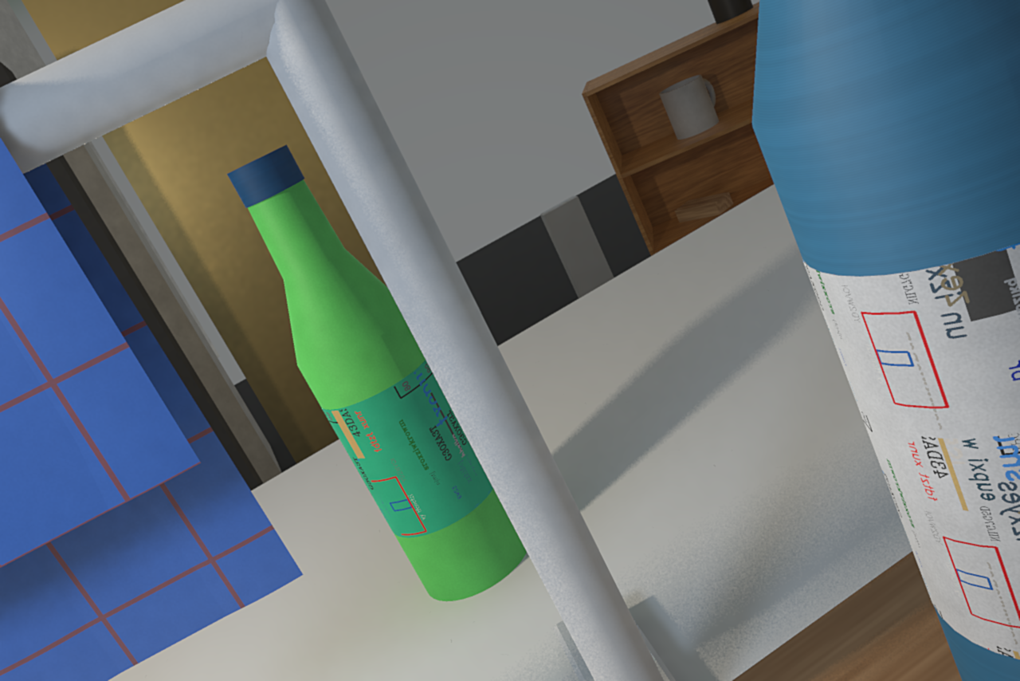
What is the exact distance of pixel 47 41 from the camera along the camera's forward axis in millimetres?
1556

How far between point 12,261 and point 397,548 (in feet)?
1.160

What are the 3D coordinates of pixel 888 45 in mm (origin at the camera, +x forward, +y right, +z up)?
(185, 75, 58)

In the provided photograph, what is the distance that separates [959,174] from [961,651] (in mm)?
142

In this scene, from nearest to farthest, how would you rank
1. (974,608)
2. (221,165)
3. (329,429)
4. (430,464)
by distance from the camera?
1. (974,608)
2. (430,464)
3. (221,165)
4. (329,429)

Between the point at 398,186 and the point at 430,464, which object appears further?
the point at 430,464

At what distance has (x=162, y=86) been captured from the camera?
0.233 metres

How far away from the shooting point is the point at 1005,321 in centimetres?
19.7

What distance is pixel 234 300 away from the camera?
67.58 inches

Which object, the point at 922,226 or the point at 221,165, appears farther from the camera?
the point at 221,165

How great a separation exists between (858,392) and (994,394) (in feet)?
0.123

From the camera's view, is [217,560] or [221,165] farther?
[221,165]

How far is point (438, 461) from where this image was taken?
445 mm

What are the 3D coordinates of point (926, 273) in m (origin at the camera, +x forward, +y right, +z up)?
(0.199, 0.088, 0.014)

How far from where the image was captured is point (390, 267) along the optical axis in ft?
0.838

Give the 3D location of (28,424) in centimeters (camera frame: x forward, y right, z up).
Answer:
(23.7, -12.2, -2.1)

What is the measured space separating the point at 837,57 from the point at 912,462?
0.100 metres

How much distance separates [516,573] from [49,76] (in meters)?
0.318

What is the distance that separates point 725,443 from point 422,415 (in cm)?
16.2

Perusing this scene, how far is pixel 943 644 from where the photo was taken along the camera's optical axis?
0.996ft

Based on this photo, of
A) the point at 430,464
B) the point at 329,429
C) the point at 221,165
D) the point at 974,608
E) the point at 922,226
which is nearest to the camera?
the point at 922,226

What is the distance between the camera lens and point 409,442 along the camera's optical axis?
43.8 centimetres

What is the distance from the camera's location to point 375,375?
0.428 m
